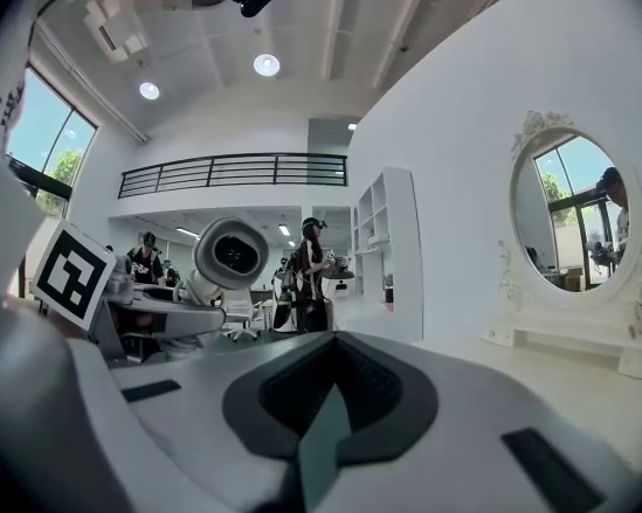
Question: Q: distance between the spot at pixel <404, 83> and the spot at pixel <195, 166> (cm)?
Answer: 418.1 cm

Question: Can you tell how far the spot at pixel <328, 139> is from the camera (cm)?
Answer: 388.1 cm

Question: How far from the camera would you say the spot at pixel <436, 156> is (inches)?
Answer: 36.2 in

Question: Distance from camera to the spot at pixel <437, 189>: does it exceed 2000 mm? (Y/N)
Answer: N

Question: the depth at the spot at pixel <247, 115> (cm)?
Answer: 343.6 cm

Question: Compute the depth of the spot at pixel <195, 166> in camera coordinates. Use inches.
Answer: 127.0 in

